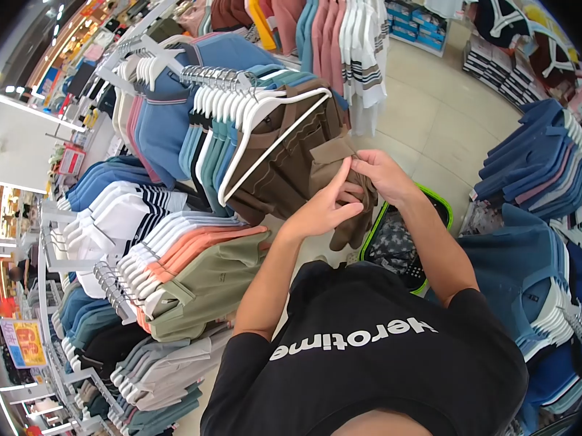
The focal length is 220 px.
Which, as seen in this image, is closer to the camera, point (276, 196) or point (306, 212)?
point (306, 212)

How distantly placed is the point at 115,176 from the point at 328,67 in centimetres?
84.2

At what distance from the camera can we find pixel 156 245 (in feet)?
1.78

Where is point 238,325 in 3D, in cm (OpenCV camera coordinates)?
(-10.0, 20.4, 37.9)

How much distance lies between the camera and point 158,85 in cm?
41.0

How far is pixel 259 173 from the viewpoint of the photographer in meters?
0.60

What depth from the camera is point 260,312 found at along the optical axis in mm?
373

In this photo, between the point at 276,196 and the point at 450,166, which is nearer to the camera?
the point at 276,196

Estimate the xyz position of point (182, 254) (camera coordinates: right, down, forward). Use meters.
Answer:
(-0.283, 0.091, 0.528)

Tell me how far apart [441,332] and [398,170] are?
262 millimetres

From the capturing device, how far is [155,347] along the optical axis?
620 millimetres

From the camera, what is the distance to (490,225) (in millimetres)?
1048

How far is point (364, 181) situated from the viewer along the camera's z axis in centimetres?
38.3

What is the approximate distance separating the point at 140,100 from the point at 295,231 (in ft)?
1.77

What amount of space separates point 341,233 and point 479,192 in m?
0.99

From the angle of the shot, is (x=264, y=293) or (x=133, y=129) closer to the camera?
(x=264, y=293)

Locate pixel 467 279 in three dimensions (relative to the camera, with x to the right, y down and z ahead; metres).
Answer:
(0.320, 0.104, 0.297)

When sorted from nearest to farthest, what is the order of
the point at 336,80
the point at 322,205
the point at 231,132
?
the point at 322,205 < the point at 231,132 < the point at 336,80

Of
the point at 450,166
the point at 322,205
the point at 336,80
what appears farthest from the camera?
the point at 450,166

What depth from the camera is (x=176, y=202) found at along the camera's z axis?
2.141ft

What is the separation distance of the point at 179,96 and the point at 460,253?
728 millimetres

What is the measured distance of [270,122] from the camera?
513 mm

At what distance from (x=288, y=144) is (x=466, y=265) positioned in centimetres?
53.8
